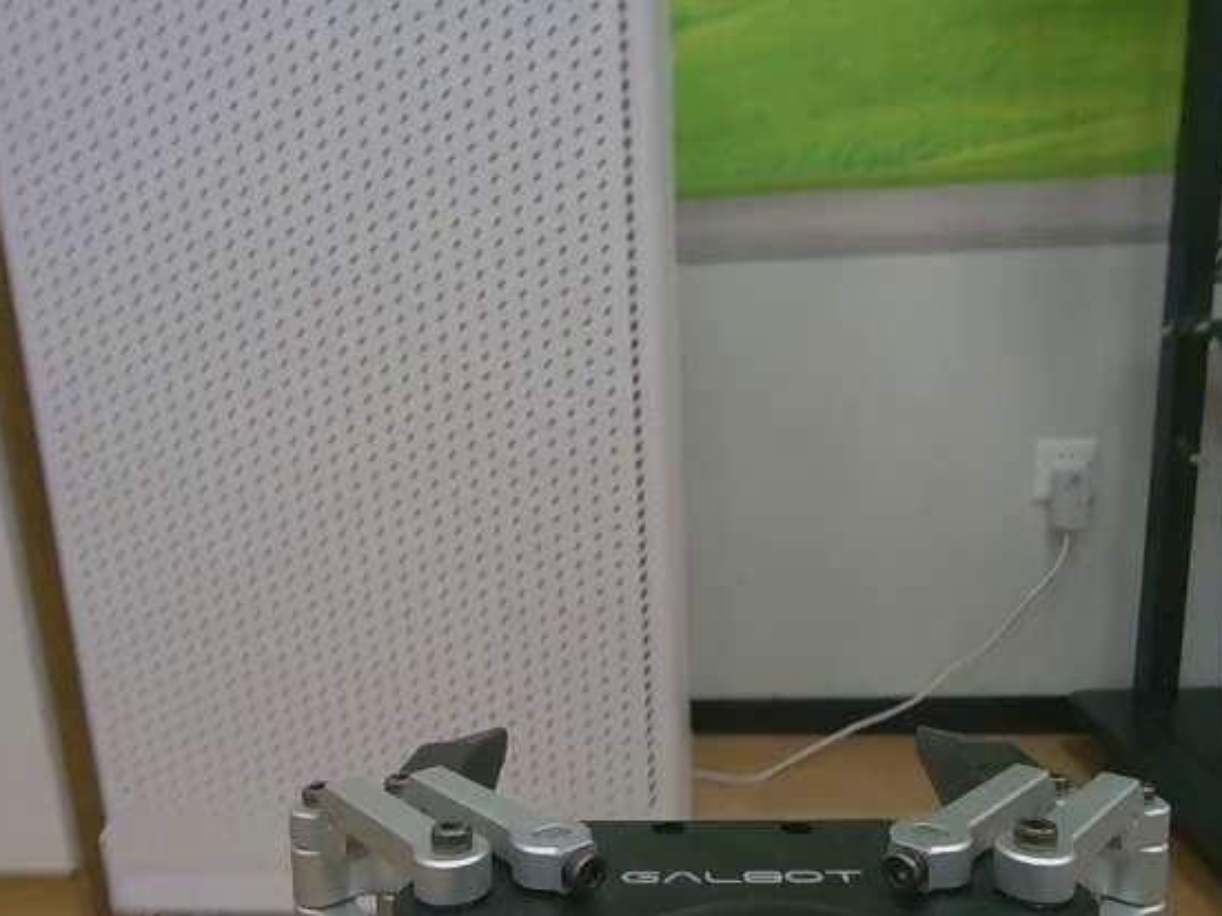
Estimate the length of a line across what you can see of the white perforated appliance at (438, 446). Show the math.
Actual span ≈ 54.9 cm
Edge pixels: (42, 457), (674, 440)
Span in pixels = √((674 − 42)² + (457 − 440)²) = 632 px
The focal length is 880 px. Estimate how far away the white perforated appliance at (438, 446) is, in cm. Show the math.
Distance = focal length × actual span ÷ span in pixels = 880 × 54.9 ÷ 632 = 76.4 cm
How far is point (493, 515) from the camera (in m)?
0.737
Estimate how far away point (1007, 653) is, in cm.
127.7
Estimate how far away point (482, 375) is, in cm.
71.2
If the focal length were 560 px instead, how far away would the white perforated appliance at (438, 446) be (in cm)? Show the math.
Distance = focal length × actual span ÷ span in pixels = 560 × 54.9 ÷ 632 = 48.6 cm
